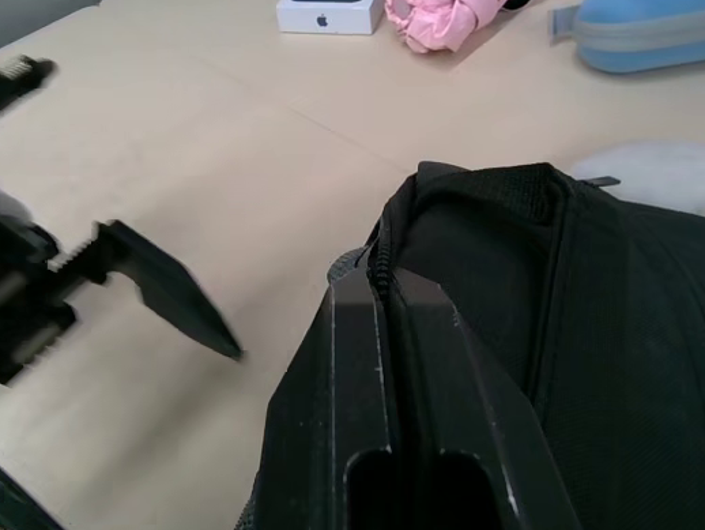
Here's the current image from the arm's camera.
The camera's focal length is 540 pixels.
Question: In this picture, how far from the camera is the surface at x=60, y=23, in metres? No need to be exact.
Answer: 0.61

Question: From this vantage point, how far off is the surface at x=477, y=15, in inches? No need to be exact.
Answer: 18

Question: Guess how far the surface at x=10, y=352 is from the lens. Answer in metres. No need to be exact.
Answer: 0.19

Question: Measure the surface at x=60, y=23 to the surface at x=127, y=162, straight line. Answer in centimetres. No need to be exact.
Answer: 34

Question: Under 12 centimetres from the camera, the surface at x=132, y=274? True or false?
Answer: False

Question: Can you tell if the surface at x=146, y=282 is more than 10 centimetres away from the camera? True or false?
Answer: True

